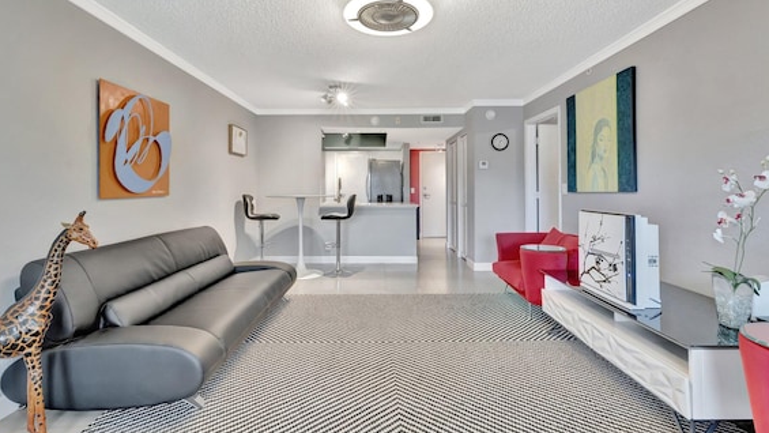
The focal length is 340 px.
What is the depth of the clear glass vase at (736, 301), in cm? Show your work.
Edges: (725, 278), (725, 327)
Real span ≈ 23.2 cm
Span in pixels = 327 - 278 = 49 px
Depth = focal length · real span / span in pixels = 340 · 23.2 / 49 = 161.0 cm
